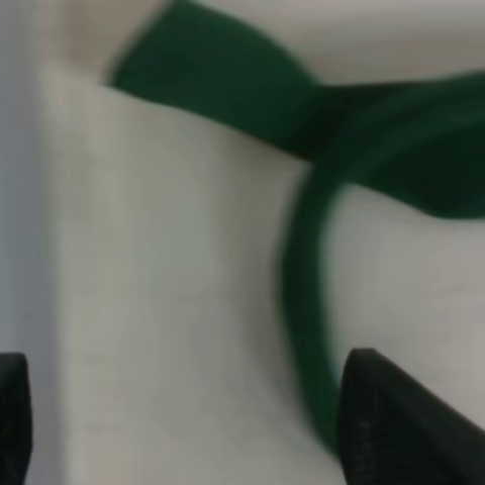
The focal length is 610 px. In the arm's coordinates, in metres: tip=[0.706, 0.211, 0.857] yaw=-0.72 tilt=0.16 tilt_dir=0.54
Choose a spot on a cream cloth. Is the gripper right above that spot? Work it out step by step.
Cream cloth: at (172, 303)
Spot straight below the gripper: (159, 247)
Gap right in the image ≈ 0.006 m
Gap up in the image ≈ -0.023 m
Image right, in the arm's axes = (cos(yaw), sin(yaw)) = (cos(-0.72), sin(-0.72)) = (0.752, -0.659)
Image up, in the arm's axes = (-sin(yaw), cos(yaw)) = (0.659, 0.752)
Move = gap right * image right + gap up * image up = 0.006 * (0.752, -0.659) + (-0.023) * (0.659, 0.752) = (-0.011, -0.021) m
Target = tip + move = (0.706, 0.211) + (-0.011, -0.021) = (0.695, 0.190) m
Length of the move = sqrt((-0.011)^2 + (-0.021)^2) = 0.024 m
Lined up (within 0.02 m)? 0.024 >= 0.02, so no
